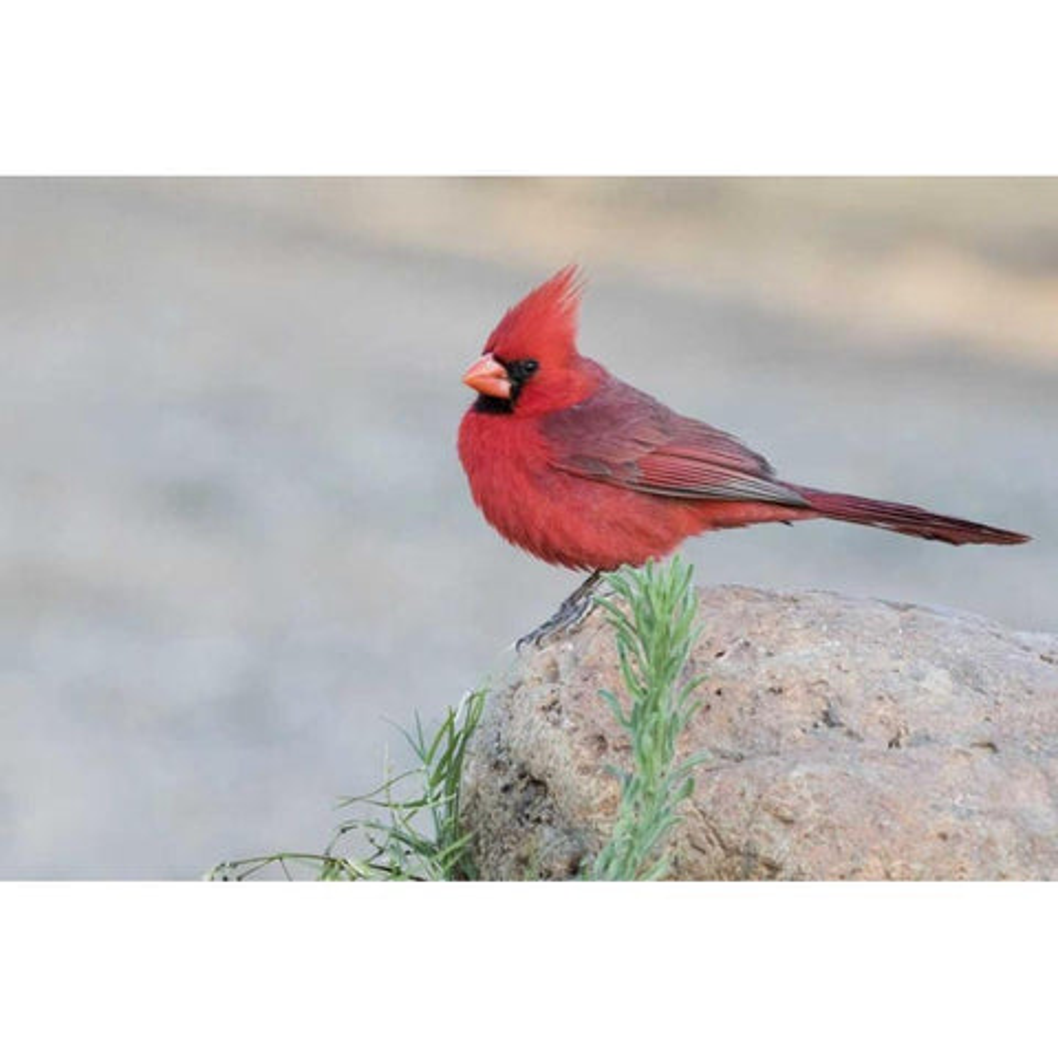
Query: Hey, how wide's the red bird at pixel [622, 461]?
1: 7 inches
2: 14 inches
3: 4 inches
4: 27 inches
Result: 3
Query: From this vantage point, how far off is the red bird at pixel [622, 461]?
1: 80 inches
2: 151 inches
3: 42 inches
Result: 3
